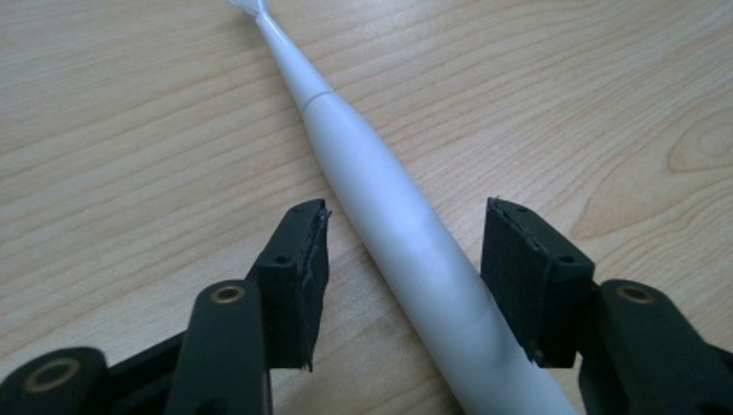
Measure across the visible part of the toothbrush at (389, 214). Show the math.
Real span ≈ 2.2 cm
Endpoints: (359, 236), (420, 193)
Span in the image = √((420 − 359)² + (236 − 193)²) = 75 px
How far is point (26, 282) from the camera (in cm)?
12.1
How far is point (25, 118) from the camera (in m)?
0.147
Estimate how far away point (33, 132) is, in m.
0.144
